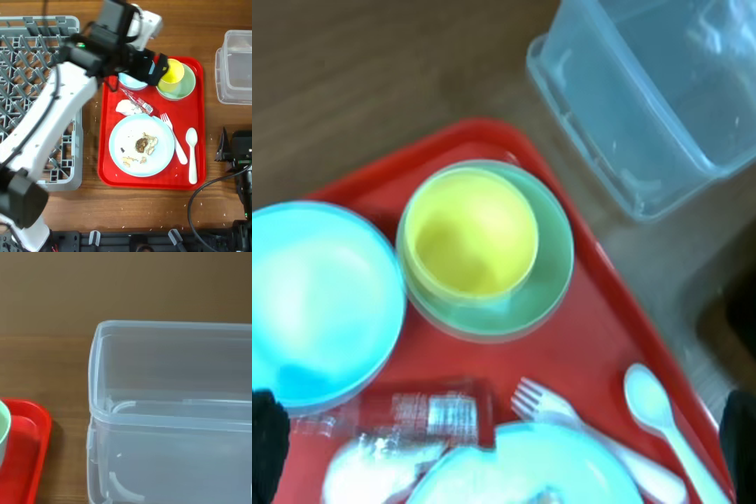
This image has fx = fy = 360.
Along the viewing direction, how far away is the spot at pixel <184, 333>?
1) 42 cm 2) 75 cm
1
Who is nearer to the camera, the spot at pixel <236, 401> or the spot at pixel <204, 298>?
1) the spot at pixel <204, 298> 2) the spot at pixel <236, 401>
2
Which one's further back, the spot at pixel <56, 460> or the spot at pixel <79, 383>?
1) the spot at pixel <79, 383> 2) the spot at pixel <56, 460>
1
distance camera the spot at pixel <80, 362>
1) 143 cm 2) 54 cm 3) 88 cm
2
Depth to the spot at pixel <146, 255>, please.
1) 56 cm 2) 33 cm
1
